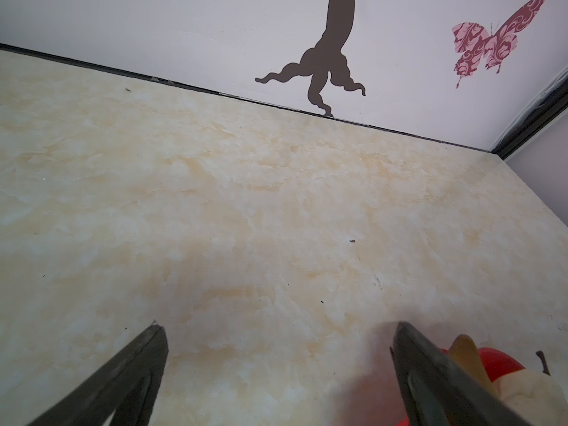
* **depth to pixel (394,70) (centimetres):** 51.7
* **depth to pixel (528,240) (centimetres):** 47.2
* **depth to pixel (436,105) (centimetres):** 59.2
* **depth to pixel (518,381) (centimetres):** 22.0
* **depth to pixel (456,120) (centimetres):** 63.3
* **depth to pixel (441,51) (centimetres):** 50.6
